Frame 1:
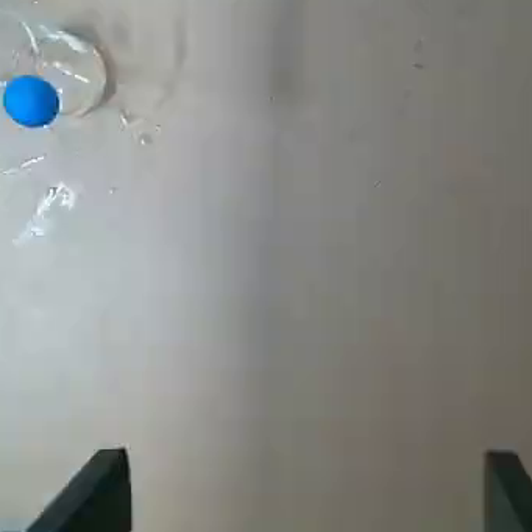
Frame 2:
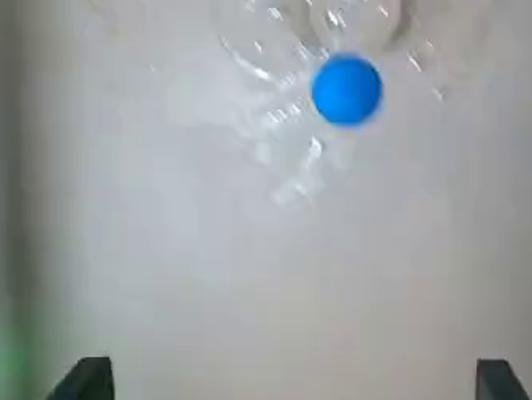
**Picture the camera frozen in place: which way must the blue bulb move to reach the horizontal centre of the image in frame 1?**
right

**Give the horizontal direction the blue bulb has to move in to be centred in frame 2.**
left

